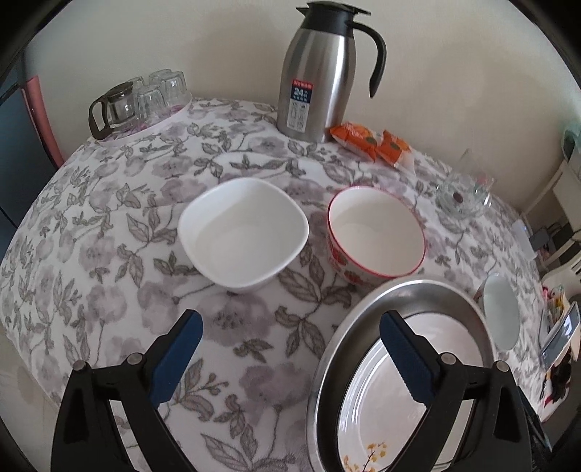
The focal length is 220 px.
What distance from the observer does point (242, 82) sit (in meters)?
0.430

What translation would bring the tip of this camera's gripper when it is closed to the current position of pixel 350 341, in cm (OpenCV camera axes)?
(4.5, 3.3, 2.0)

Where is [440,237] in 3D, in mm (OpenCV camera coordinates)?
(243, -20, 300)

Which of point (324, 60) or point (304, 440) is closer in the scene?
point (304, 440)

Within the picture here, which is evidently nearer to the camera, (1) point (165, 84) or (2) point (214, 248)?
(2) point (214, 248)

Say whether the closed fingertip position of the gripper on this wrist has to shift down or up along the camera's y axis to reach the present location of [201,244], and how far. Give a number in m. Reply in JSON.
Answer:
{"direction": "up", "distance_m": 0.040}

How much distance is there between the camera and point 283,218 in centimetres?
22.5

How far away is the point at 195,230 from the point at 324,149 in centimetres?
27.7

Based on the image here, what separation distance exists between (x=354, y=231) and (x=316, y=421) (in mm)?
222

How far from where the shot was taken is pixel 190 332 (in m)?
0.092

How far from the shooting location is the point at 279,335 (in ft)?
0.683

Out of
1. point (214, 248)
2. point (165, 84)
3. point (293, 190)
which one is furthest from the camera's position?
point (165, 84)

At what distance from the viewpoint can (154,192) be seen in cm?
27.6

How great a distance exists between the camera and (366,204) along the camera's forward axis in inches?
10.17

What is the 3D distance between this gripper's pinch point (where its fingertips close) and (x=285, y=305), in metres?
0.097

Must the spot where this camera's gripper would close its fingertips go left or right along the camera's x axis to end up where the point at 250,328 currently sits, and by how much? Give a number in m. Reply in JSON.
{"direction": "left", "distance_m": 0.038}

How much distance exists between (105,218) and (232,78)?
17.26 inches

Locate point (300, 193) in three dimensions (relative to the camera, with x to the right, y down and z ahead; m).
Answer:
(0.016, -0.078, 0.305)

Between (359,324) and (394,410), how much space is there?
9.8 centimetres

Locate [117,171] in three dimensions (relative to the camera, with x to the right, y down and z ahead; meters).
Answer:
(-0.311, -0.142, 0.296)

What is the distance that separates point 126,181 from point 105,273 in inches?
6.60

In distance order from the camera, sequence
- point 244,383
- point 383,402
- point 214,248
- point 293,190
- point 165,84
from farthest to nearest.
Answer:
point 165,84, point 293,190, point 214,248, point 244,383, point 383,402

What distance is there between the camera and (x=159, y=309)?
0.665 feet

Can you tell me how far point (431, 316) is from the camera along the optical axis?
0.547 ft

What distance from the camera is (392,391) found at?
15.5 centimetres

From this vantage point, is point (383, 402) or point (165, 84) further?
point (165, 84)

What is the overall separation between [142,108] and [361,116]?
498 millimetres
